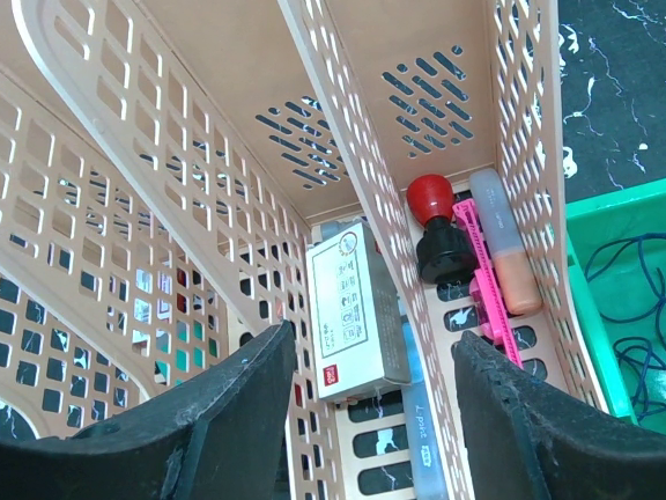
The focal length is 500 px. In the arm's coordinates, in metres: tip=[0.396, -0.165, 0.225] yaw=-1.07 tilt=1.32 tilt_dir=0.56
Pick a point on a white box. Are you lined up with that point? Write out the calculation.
White box: pixel (357, 338)
Spot straight below the gripper: (432, 417)
Gap right in the image ≈ -0.049 m
Gap up in the image ≈ 0.055 m
Image right, in the arm's axes = (cos(yaw), sin(yaw)) = (cos(-1.07), sin(-1.07)) = (0.480, -0.877)
Image up, in the arm's axes = (-sin(yaw), cos(yaw)) = (0.877, 0.480)
Move = gap right × image right + gap up × image up = -0.049 × (0.480, -0.877) + 0.055 × (0.877, 0.480) = (0.025, 0.069) m
Target = tip + move = (0.396, -0.165) + (0.025, 0.069) = (0.421, -0.096) m
Distance to move = √(0.025² + 0.069²) = 0.073 m
Lined up (within 0.02 m)? 0.073 ≥ 0.02, so no
